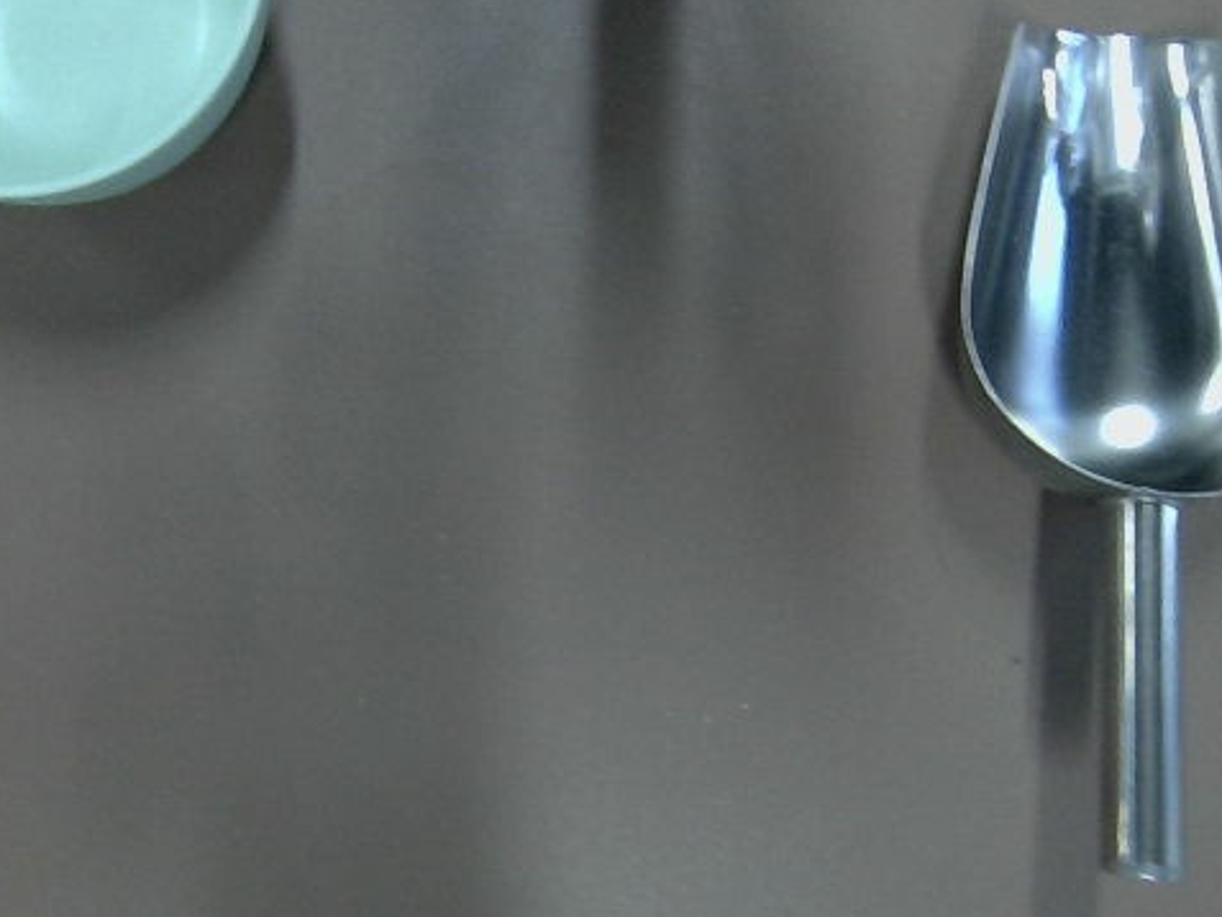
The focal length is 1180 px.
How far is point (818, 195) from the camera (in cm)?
35.4
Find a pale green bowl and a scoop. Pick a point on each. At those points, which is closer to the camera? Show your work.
Pale green bowl: at (3, 49), depth ≈ 36.0 cm
Scoop: at (1143, 272), depth ≈ 32.3 cm
Compare the depths: 32.3 < 36.0
Closer to the camera: scoop
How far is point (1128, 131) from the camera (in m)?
0.330
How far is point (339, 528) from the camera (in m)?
0.356
